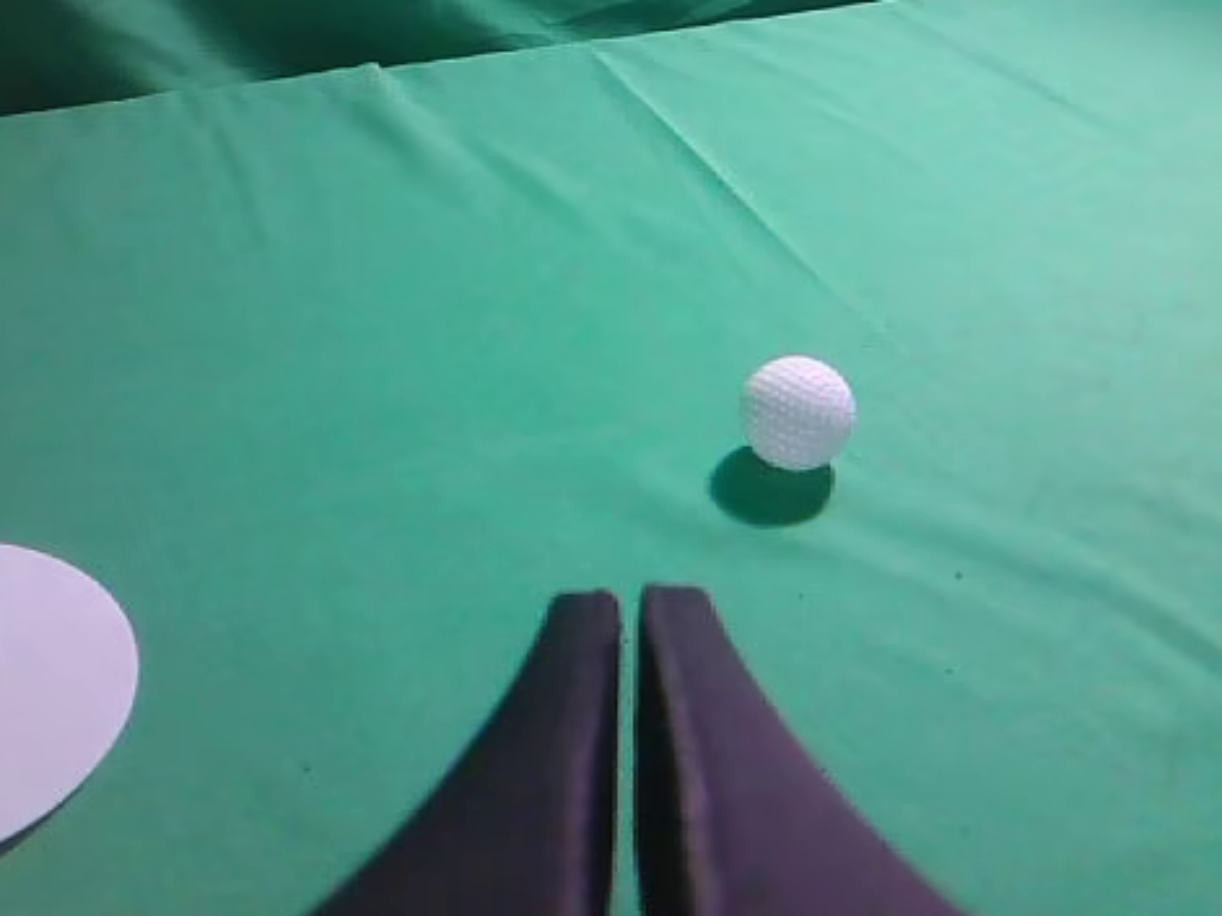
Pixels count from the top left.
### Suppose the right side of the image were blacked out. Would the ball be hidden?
yes

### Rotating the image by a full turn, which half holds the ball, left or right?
right

